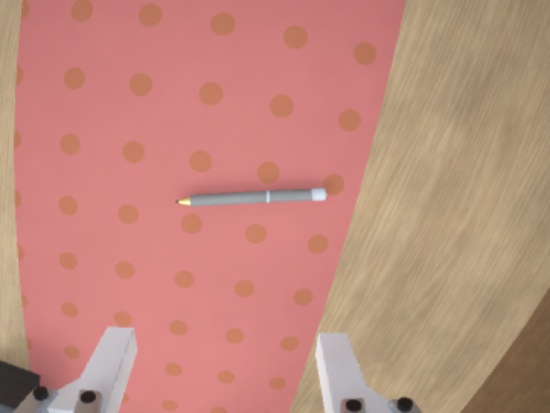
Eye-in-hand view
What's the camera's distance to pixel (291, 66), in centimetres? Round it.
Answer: 24 cm.
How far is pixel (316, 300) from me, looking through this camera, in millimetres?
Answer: 298 mm.
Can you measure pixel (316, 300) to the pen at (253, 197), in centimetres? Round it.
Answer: 9 cm.
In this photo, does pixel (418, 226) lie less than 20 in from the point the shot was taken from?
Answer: Yes.
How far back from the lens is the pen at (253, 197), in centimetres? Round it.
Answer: 26 cm.
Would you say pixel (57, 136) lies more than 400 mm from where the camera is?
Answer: No.
